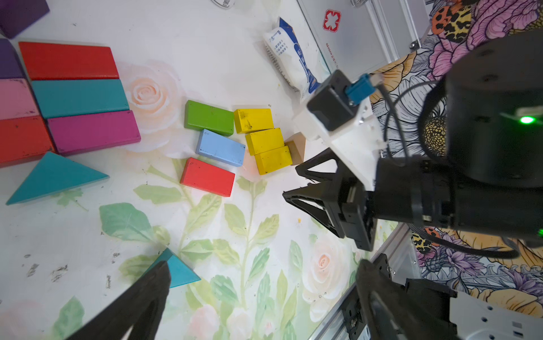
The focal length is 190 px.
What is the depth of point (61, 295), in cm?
15.8
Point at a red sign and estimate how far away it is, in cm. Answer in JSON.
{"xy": [332, 17], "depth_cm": 38.1}
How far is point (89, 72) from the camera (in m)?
0.176
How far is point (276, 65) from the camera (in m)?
0.332
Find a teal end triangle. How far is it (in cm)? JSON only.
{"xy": [57, 175], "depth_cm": 14.6}
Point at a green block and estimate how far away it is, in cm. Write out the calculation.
Position in the image: (208, 117)
Endpoints: (185, 113), (233, 123)
Apparent span = √((233 − 185)² + (123 − 113)²) = 49 px
Actual span ≈ 6.1 cm
Distance from the camera = focal length × actual span ÷ apparent span = 190 × 6.1 ÷ 49 = 23.7 cm
